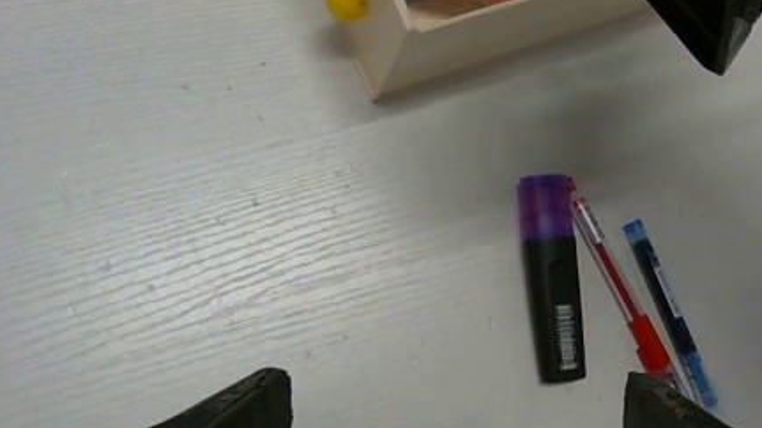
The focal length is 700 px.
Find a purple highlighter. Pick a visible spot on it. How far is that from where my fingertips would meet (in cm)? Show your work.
Where the fingertips would meet: at (453, 387), depth ≈ 14.9 cm
Purple highlighter: at (545, 195), depth ≈ 35.1 cm
Ahead = object depth - fingertip depth = 35.1 - 14.9 = 20.2 cm
Right of the fingertips ≈ 3.9 cm
Down from the fingertips ≈ -7.4 cm
Distance = √(ahead² + right² + down²) = √(20.2² + 3.9² + (-7.4)²) = 21.9 cm
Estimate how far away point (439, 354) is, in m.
0.340
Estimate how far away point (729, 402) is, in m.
0.394
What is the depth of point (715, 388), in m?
0.391
